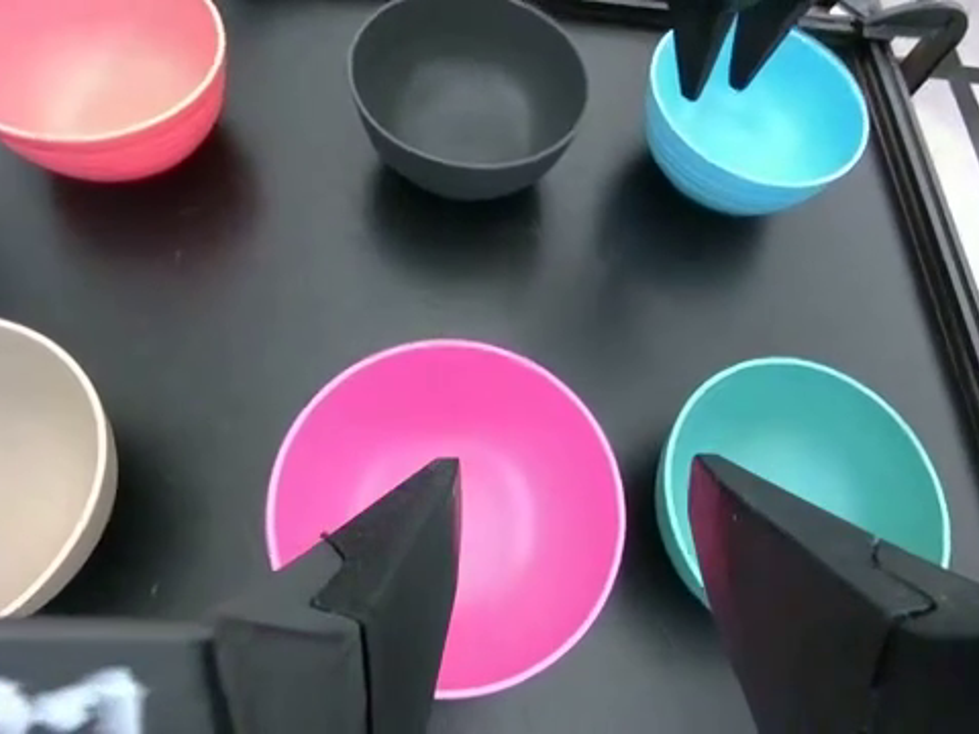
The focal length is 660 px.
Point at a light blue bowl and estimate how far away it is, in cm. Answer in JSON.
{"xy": [755, 145], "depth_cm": 48.2}
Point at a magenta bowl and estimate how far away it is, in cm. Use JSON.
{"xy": [447, 396], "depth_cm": 32.3}
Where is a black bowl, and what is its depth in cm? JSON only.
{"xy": [470, 82], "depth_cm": 45.7}
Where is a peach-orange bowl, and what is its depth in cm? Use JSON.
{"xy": [88, 78], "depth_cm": 42.1}
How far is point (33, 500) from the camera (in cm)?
32.0
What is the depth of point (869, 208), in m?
0.503
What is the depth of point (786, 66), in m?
0.466
